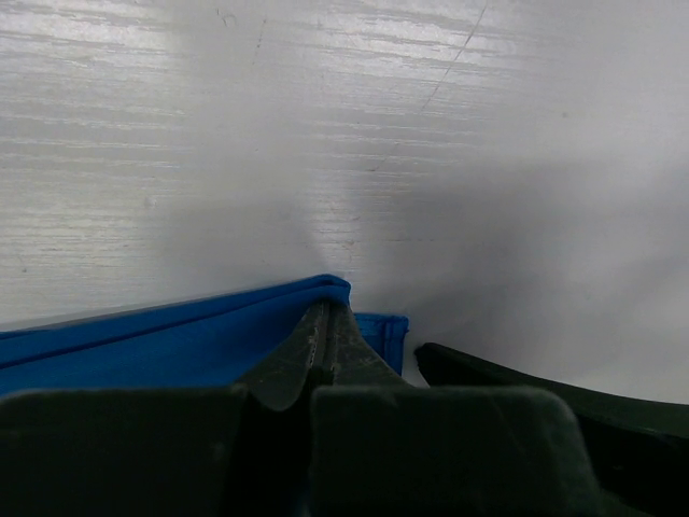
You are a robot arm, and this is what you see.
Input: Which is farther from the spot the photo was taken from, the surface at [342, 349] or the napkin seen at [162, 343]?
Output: The napkin seen at [162, 343].
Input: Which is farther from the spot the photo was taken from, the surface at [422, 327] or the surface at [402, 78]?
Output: The surface at [422, 327].
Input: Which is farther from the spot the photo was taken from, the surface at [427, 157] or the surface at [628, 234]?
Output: The surface at [628, 234].
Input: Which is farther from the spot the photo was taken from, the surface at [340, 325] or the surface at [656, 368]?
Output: The surface at [656, 368].
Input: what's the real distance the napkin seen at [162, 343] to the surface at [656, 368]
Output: 9.6 inches.
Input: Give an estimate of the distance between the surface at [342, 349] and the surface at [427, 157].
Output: 2.9 inches.
